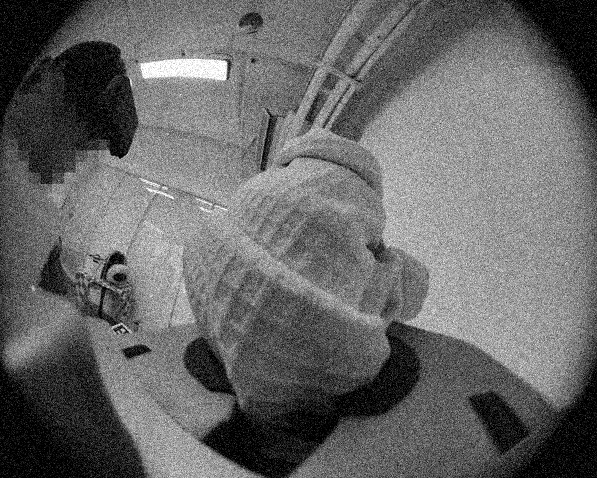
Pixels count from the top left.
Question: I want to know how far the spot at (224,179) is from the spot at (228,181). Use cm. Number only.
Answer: 8.0

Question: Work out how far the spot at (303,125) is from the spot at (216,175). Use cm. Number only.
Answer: 184.8

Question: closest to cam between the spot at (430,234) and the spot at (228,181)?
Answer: spot at (430,234)

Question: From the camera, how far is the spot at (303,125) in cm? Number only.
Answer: 110.9

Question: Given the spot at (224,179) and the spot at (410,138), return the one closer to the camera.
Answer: spot at (410,138)

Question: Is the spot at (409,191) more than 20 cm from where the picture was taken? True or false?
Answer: true

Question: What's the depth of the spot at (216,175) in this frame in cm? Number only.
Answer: 215.0

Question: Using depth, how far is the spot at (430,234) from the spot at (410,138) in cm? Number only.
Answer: 50.3

